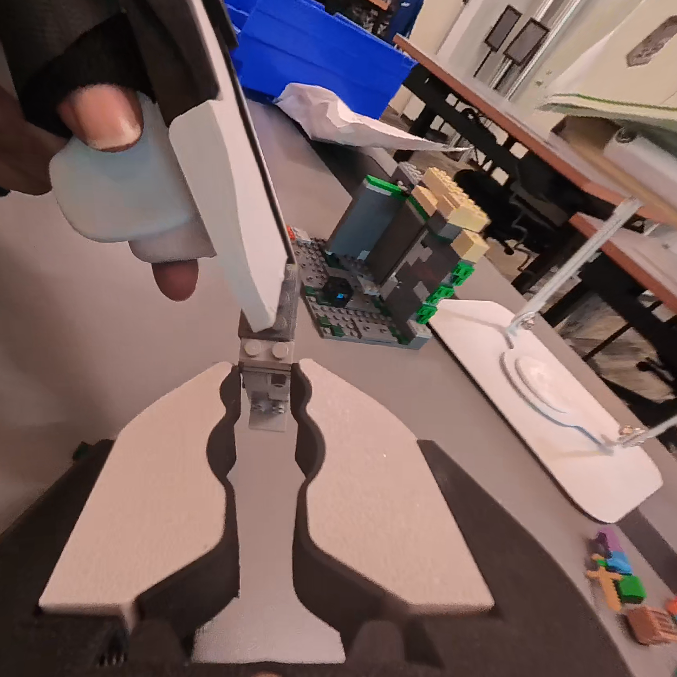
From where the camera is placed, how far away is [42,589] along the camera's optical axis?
5.4 centimetres

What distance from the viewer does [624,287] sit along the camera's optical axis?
1.58 meters

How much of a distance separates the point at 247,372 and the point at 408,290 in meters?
0.25

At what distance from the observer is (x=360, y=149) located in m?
0.71

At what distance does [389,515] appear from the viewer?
76 millimetres

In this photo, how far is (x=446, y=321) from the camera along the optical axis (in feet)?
1.39

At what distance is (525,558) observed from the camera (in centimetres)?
7.2

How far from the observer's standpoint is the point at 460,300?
475mm

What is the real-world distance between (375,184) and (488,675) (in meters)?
0.34

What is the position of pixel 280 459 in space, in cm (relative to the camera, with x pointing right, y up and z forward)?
(-3.1, -6.2, 21.3)

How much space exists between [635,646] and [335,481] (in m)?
0.28

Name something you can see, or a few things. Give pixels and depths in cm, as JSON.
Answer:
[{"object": "small light grey Lego assembly", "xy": [267, 395], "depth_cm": 14.3}, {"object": "dark grey brick", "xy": [288, 303], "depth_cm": 13.5}]

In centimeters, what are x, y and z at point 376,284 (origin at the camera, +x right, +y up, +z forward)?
(2.8, 4.3, 39.2)

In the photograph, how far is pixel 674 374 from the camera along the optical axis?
1662mm
